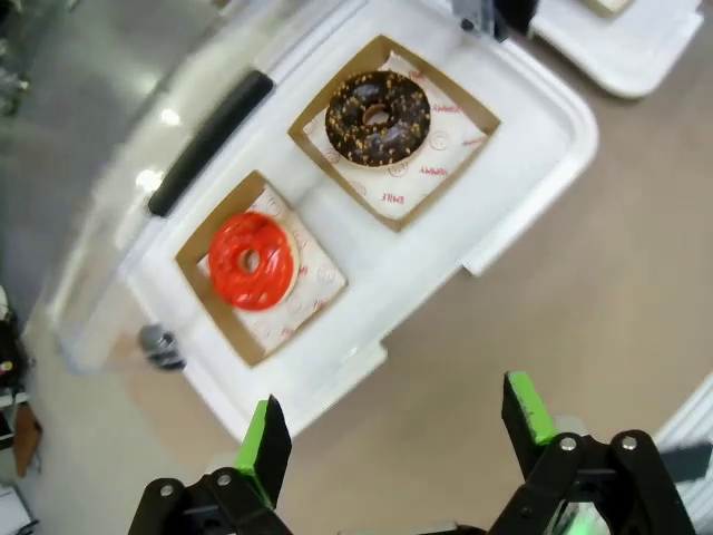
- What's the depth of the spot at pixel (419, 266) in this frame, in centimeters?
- 34.9 cm
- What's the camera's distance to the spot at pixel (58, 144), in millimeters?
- 1596 mm
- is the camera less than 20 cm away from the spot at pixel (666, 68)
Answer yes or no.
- no
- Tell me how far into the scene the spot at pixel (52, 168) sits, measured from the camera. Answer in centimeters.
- 161.0 cm
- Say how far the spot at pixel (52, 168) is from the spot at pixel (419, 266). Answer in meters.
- 2.109 m
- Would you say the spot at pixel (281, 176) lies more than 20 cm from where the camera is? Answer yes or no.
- yes
